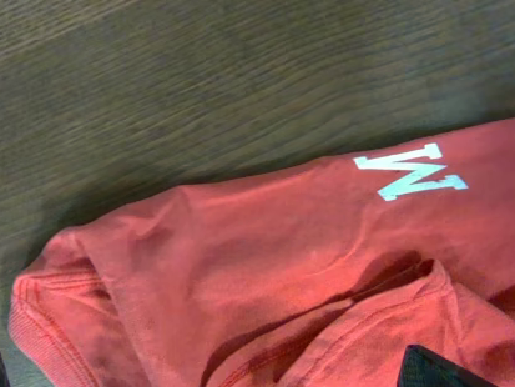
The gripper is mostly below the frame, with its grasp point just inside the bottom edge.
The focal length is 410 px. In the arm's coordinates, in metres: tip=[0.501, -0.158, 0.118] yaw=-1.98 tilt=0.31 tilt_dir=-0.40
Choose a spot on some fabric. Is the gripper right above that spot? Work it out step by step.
Fabric: at (221, 311)
Going straight down, the gripper lands at: (205, 260)
Offset right in the picture ≈ 0.009 m
Offset up in the picture ≈ -0.026 m
Picture right, in the arm's axes = (cos(yaw), sin(yaw)) = (cos(-1.98), sin(-1.98)) = (-0.398, -0.917)
Picture up, in the arm's axes = (-sin(yaw), cos(yaw)) = (0.917, -0.398)
Move = offset right · picture right + offset up · picture up = 0.009 · (-0.398, -0.917) + (-0.026) · (0.917, -0.398) = (-0.027, 0.002) m
Goal = tip + move = (0.501, -0.158) + (-0.027, 0.002) = (0.474, -0.156) m
Distance to move = √((-0.027)² + 0.002²) = 0.027 m
Lined up (within 0.02 m)? 0.027 ≥ 0.02, so no
